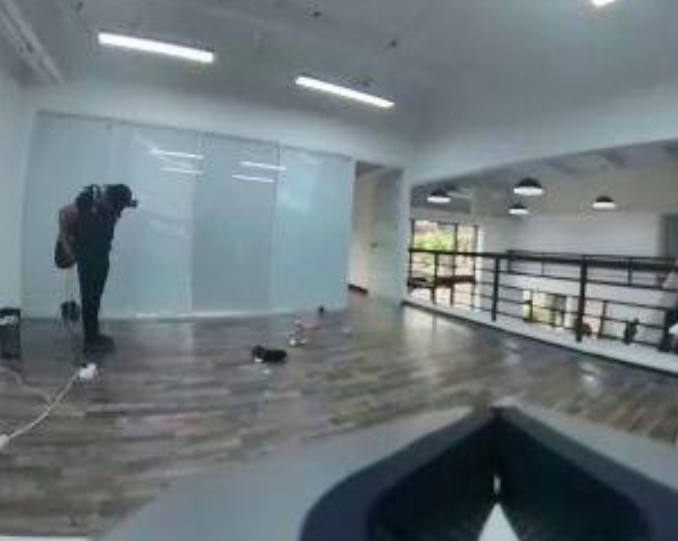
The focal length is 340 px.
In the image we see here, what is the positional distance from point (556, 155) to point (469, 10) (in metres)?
1.725

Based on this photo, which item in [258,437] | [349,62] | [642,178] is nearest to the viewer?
[258,437]

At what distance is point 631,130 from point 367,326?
338.1 cm

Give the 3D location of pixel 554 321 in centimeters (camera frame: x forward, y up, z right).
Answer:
(327.5, -61.6, 230.0)

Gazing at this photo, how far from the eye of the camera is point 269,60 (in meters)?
4.239

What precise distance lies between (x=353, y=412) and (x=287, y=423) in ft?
1.245

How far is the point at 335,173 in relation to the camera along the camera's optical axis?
15.474 ft

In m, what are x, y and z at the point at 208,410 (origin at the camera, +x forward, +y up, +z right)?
(2.110, -0.804, -0.803)

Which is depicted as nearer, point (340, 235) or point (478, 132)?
point (478, 132)

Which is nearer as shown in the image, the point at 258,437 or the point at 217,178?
the point at 258,437

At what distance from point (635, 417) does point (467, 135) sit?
366.2cm

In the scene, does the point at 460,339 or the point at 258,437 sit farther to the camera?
the point at 460,339

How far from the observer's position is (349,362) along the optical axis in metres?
2.884

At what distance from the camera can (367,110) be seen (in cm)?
475.3

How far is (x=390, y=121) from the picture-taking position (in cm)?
488.7

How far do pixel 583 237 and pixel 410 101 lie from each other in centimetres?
325.1

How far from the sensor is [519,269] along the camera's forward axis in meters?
3.870

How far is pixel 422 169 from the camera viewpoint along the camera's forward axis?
4.856m

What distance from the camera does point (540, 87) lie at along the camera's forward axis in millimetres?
2875

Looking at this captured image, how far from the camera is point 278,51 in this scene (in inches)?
158.22

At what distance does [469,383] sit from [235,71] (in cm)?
432.7

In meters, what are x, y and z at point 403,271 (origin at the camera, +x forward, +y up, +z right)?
(5.031, -0.020, 0.917)

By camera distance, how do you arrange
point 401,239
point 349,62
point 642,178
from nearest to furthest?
point 642,178 < point 349,62 < point 401,239
